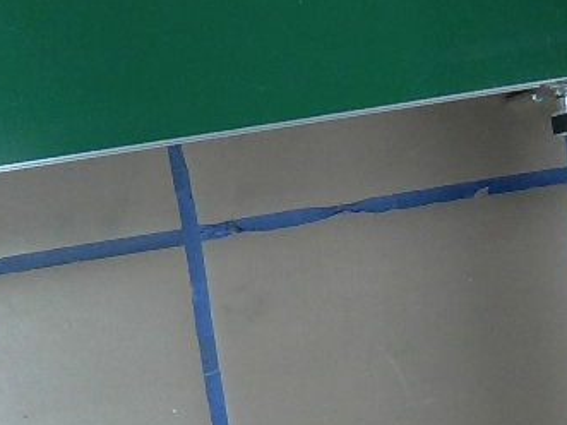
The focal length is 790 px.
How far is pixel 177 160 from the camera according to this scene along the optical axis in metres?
0.475

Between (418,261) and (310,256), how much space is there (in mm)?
66

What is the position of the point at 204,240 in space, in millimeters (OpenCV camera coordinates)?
(-48, 17, 476)

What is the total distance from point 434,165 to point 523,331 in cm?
11.6

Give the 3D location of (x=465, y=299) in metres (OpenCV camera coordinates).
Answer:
(0.111, 0.053, 0.491)

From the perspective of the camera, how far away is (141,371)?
47.1 centimetres

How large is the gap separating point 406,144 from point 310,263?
0.092 m

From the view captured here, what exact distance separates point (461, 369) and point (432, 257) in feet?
0.234

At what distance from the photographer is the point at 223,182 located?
0.478 metres

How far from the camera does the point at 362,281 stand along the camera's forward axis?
0.485 metres

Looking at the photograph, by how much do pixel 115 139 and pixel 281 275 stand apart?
137 mm

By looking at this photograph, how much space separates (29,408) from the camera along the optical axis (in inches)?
18.30

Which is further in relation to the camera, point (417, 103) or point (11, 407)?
point (11, 407)

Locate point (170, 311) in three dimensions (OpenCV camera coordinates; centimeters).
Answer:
(-6.8, 6.0, 47.3)

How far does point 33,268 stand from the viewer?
0.467 m

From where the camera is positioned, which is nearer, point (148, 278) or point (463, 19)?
point (463, 19)

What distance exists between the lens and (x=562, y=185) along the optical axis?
497 mm

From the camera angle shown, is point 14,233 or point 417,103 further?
point 14,233

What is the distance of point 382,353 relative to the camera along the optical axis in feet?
1.593

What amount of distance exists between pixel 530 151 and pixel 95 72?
264mm

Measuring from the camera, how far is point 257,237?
1.572 ft
